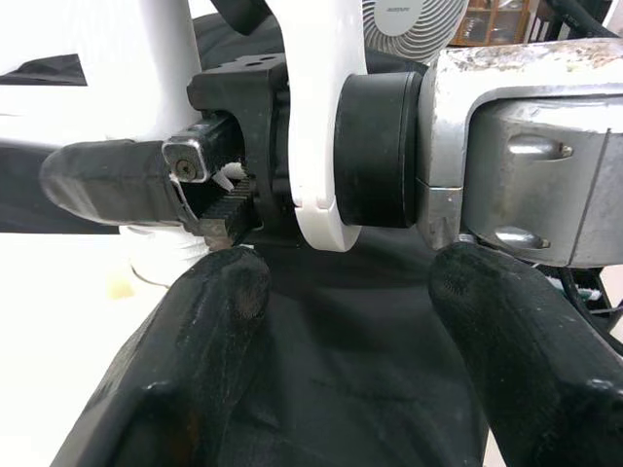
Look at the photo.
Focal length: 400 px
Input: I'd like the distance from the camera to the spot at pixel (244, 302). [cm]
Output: Roughly 8.5 cm.
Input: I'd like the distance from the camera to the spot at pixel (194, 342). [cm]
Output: Roughly 6.2 cm.
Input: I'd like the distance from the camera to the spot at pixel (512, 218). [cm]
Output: Roughly 9.0 cm.
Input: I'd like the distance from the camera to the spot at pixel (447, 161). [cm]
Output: Roughly 8.9 cm.
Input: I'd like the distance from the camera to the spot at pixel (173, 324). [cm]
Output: Roughly 6.3 cm.
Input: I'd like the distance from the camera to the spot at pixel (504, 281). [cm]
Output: Roughly 7.0 cm.
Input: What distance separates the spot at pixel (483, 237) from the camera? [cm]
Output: Roughly 9.8 cm.
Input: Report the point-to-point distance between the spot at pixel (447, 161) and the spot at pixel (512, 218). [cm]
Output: Roughly 2.0 cm.
